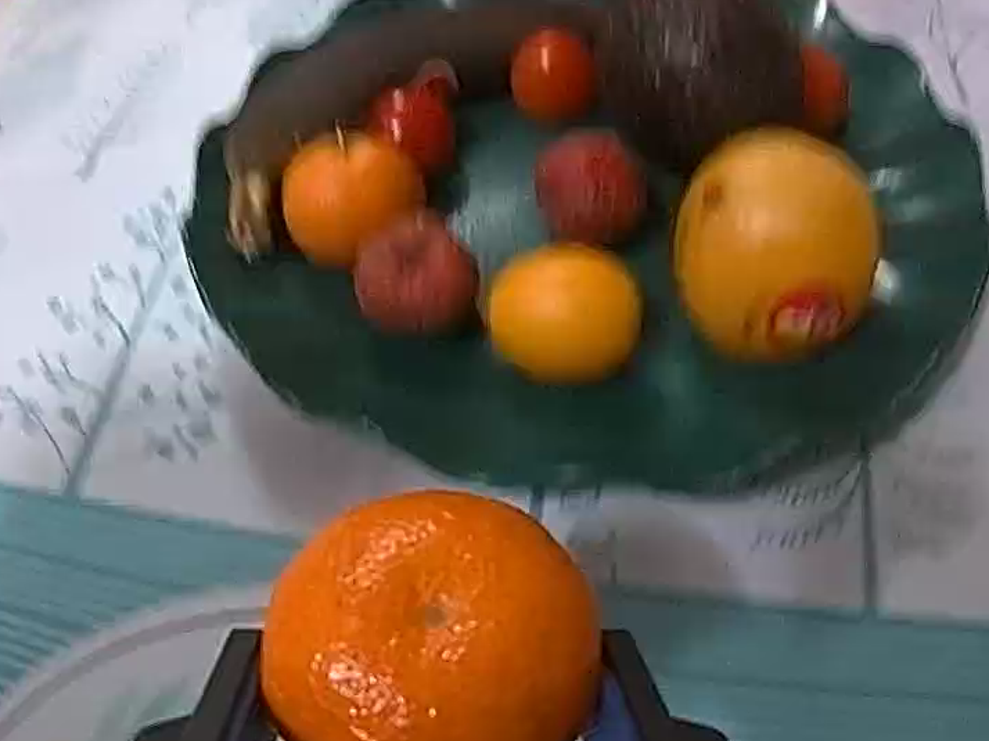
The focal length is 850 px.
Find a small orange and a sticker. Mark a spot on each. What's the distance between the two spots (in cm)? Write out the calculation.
Small orange: at (560, 312), depth ≈ 18.9 cm
Sticker: at (805, 320), depth ≈ 17.8 cm
Gap across the image ≈ 5.6 cm
Depth gap = 18.9 - 17.8 = 1.1 cm
Distance = sqrt(gap across the image^2 + depth gap^2) = sqrt(5.6^2 + 1.1^2) = 5.7 cm
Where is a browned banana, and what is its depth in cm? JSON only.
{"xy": [370, 74], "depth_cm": 24.8}
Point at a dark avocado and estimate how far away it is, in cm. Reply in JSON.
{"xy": [687, 67], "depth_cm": 20.0}
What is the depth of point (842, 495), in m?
0.184
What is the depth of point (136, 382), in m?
0.237
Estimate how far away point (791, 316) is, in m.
0.178
